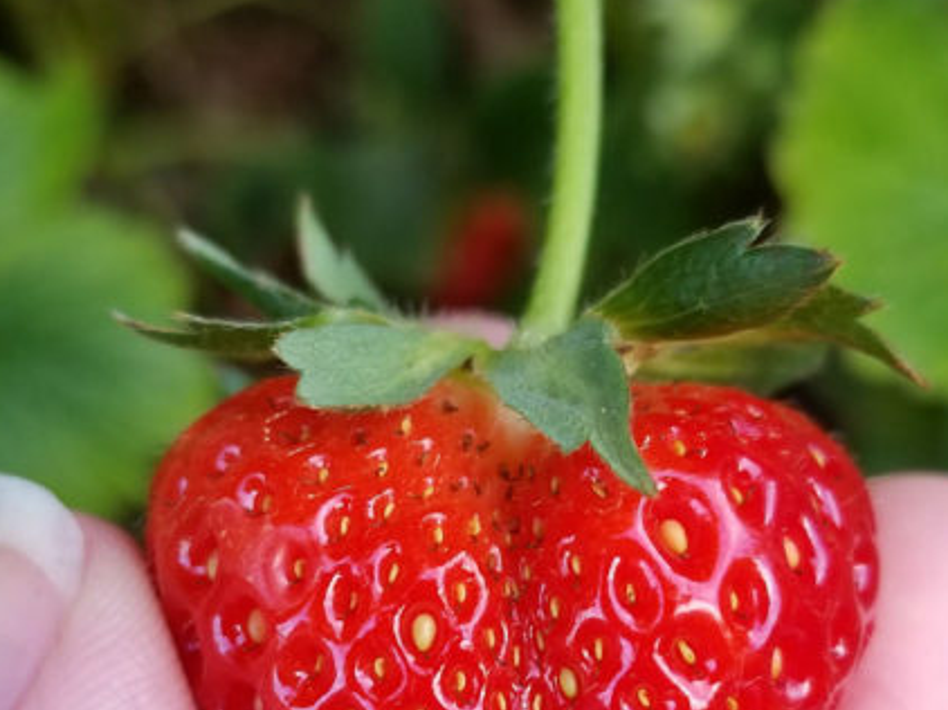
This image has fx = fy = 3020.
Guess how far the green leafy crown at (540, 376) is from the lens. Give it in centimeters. 13.6 centimeters.
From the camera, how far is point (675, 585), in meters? 0.138 meters.
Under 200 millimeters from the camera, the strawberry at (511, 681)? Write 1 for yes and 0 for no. 1
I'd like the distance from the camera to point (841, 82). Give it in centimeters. 20.0 centimeters.
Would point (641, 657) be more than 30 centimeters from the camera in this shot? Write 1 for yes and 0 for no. 0
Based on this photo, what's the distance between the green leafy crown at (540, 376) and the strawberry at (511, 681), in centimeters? 1.5 centimeters.
